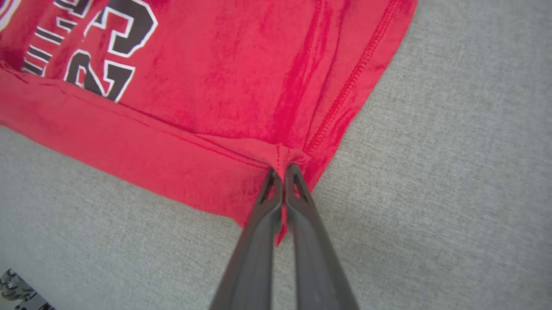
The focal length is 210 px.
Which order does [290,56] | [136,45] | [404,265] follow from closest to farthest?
[404,265] < [290,56] < [136,45]

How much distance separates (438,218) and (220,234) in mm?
127

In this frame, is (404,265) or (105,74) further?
(105,74)

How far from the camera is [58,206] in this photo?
0.522 ft

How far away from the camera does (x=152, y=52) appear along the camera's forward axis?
155mm

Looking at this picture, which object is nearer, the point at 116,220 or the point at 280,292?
the point at 280,292

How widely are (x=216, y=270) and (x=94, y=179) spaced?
0.11 m

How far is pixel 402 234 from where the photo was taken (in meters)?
0.12

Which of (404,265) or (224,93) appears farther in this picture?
(224,93)

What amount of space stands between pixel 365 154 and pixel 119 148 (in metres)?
0.17

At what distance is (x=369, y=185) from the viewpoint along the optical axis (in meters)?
0.12

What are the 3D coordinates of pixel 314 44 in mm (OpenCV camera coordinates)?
(24, -70, 134)

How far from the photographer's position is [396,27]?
0.13 m

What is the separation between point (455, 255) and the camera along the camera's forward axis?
113 mm

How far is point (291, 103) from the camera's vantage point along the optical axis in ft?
0.44

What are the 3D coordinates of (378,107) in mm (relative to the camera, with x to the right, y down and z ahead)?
(62, -28, 129)

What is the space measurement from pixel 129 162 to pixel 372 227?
16.6cm

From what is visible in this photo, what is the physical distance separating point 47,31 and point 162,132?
6.42 inches

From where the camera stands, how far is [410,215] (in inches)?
4.67

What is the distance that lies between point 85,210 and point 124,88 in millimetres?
96

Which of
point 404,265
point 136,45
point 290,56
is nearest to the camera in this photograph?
point 404,265

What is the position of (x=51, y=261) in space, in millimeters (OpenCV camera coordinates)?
(-179, 85, 159)

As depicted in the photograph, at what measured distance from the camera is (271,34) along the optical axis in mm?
141
